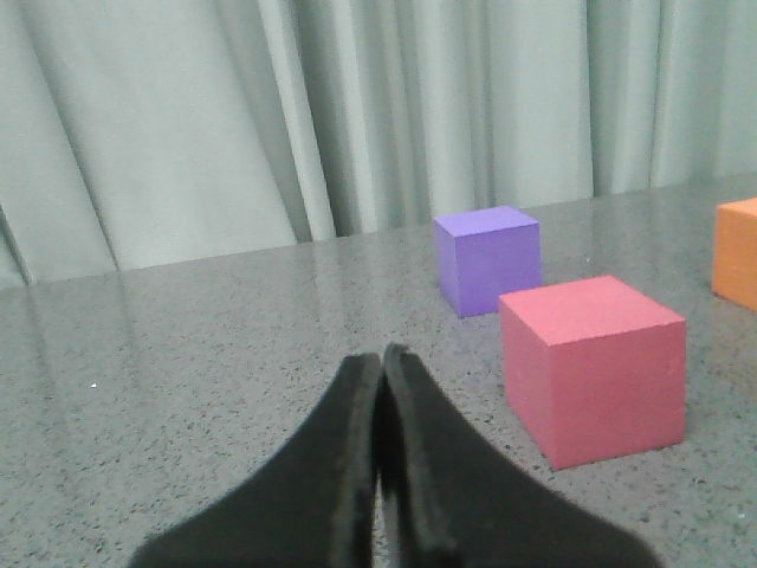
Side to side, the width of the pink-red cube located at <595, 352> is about 84 millimeters.
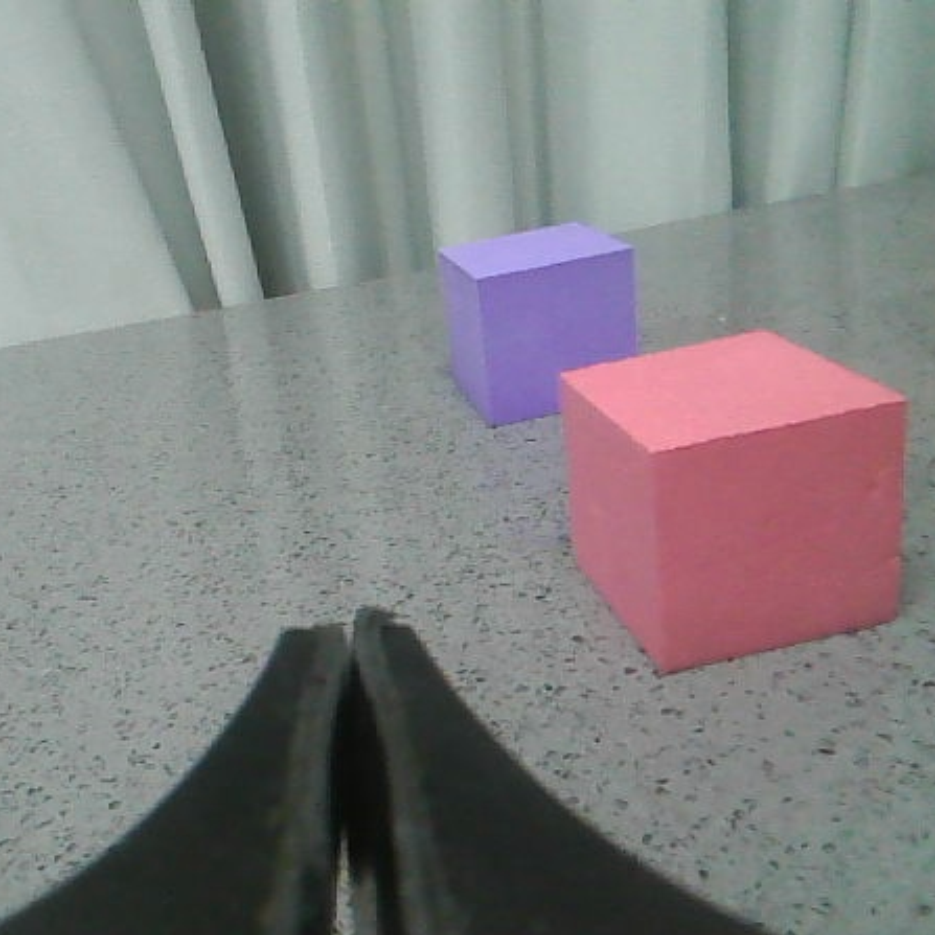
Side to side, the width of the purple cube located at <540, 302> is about 74 millimeters.
